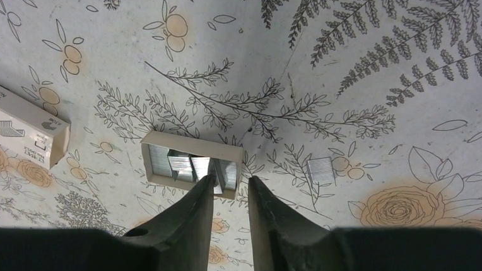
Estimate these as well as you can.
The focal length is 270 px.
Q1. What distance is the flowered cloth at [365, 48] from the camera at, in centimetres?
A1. 11.0 cm

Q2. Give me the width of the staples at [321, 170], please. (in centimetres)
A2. 1.3 cm

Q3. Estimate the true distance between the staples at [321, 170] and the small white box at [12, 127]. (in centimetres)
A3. 17.9 cm

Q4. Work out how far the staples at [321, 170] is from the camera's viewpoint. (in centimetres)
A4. 14.8 cm

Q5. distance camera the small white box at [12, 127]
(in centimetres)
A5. 15.8 cm

